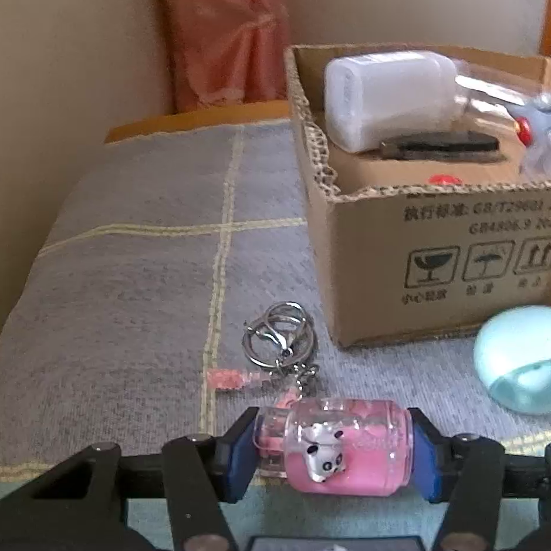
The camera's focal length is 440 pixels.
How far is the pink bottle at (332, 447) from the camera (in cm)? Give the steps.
True size ≈ 3.0 cm
Edge pixels: (330, 493), (335, 398)
Size in the image = √((335 - 330)² + (493 - 398)²) = 95 px
Depth = focal length × true size / size in the image = 440 × 3.0 / 95 = 13.9 cm
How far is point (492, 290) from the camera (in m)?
0.177
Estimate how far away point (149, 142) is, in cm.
33.1
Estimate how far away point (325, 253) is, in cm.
15.6
